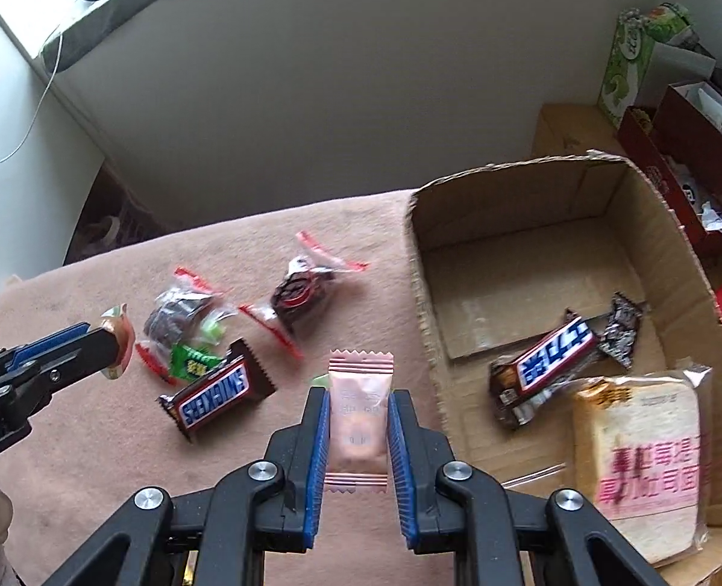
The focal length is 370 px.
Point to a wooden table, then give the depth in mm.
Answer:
(562, 129), 623 mm

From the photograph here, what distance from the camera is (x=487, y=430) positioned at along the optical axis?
19.8cm

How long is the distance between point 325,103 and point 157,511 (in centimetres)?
73.0

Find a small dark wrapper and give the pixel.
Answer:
(619, 330)

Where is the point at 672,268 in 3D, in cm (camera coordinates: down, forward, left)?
(-1.8, 17.6, -20.0)

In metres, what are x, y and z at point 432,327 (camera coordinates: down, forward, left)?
(0.017, 0.182, -0.036)

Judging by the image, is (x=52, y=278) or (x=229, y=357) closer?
(x=229, y=357)

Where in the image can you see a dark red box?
(713, 191)

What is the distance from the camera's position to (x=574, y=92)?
0.62 m

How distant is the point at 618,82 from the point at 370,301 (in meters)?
0.73

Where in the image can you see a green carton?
(633, 55)

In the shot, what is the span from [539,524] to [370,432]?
0.227ft

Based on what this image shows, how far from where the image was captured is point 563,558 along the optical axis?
0.05 metres

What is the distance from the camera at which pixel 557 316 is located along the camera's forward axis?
0.21 meters

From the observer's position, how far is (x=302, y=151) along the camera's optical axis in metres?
0.77

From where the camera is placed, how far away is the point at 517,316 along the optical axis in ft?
0.72

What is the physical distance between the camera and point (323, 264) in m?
0.25

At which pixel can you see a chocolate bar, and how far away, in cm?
[547,368], 18.8 cm

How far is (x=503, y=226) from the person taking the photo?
0.797 ft

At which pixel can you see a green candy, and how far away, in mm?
[191,363], 241 mm

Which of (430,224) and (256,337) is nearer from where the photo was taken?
(430,224)

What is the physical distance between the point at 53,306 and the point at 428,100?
716 millimetres
